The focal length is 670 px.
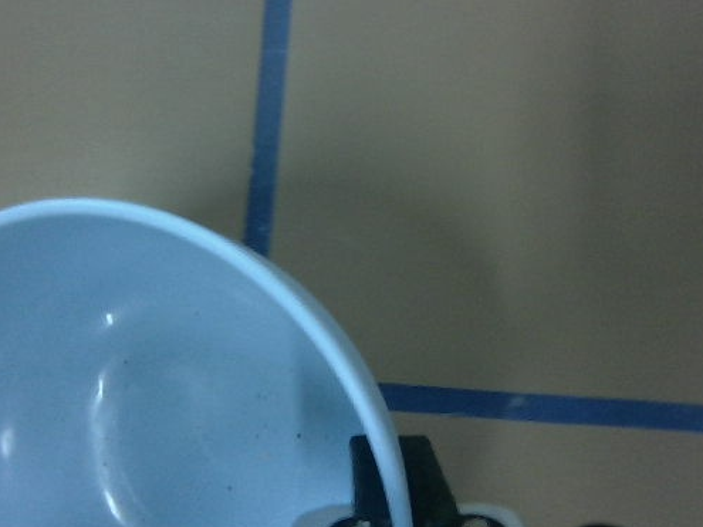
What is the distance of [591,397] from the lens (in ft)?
0.744

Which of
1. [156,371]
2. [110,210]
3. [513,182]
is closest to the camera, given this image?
[110,210]

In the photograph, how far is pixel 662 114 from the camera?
0.212 metres

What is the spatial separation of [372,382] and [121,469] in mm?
98

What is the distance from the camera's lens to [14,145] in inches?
8.85

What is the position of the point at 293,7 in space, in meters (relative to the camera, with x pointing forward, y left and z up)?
(0.213, 0.019, 0.083)

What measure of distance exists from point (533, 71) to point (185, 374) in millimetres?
143

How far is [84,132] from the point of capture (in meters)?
0.223

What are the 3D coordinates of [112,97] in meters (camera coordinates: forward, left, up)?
(0.221, 0.080, 0.056)

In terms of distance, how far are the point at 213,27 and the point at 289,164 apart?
0.167 feet

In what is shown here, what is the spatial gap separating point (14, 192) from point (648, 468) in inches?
9.30

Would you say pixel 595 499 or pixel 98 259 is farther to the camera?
pixel 595 499

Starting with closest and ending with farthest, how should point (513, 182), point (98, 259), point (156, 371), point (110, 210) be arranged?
point (110, 210) → point (98, 259) → point (156, 371) → point (513, 182)

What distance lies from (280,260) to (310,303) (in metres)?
0.074

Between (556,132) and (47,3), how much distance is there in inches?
6.82

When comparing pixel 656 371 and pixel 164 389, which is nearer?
pixel 164 389

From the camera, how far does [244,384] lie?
7.53 inches

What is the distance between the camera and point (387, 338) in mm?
227

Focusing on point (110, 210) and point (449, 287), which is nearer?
point (110, 210)

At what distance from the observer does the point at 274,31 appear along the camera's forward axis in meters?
0.215

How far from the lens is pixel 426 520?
118 mm

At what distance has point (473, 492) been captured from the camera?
23.3 cm

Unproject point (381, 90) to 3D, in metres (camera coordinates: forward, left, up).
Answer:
(0.215, -0.010, 0.057)
